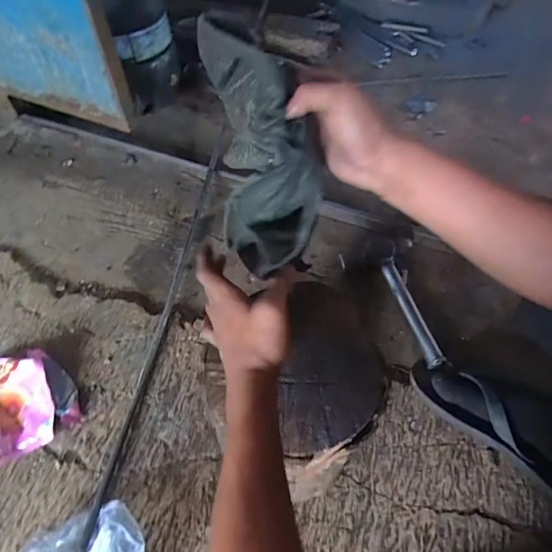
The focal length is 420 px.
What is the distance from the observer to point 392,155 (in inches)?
13.36

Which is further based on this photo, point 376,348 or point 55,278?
point 55,278

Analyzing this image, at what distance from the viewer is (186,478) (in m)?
0.560

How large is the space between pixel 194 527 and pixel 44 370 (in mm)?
315

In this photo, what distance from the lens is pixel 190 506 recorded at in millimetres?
544

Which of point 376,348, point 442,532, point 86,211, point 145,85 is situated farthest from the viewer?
point 145,85

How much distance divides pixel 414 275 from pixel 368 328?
1.010 feet

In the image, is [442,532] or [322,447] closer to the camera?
[322,447]

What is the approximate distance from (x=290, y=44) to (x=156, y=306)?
93.1 centimetres

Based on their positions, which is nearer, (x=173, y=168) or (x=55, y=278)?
(x=55, y=278)

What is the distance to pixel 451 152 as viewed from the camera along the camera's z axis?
3.015 ft

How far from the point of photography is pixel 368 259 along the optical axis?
0.723m

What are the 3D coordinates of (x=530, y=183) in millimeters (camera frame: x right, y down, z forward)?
(545, -198, 890)

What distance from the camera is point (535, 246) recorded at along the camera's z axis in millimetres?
337

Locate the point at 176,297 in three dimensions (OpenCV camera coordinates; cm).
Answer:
(-17.6, 3.8, 73.3)

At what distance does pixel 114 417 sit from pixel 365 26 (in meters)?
1.320

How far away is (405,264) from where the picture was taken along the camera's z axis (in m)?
0.744

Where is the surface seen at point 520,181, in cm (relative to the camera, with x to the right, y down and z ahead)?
(52.3, -20.3, 89.0)

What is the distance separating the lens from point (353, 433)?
1.297 ft

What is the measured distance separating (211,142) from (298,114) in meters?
0.687

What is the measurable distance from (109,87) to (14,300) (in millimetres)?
443

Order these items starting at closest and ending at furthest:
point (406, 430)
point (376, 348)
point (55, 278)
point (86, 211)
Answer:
point (376, 348), point (406, 430), point (55, 278), point (86, 211)

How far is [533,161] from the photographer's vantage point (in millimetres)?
906
